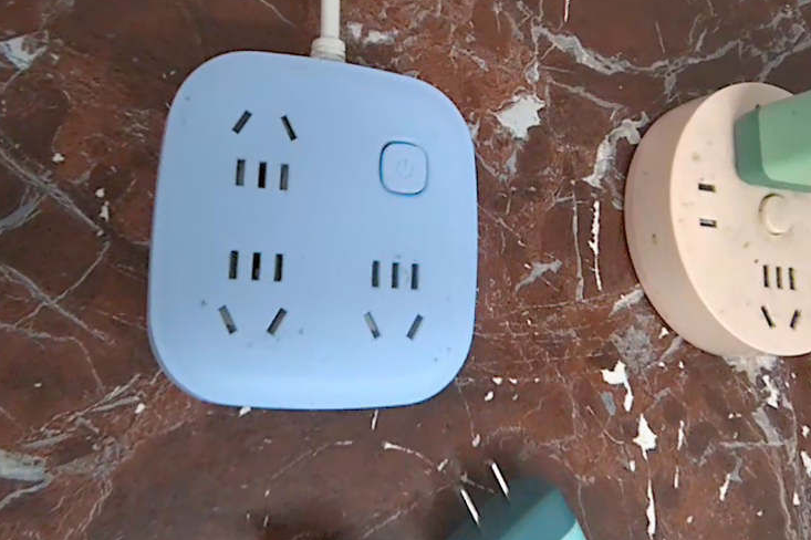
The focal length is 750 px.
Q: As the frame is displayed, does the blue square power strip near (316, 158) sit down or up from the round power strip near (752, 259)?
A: up
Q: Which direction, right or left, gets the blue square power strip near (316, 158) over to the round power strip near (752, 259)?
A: right
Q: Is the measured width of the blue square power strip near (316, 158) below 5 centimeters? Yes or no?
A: No.
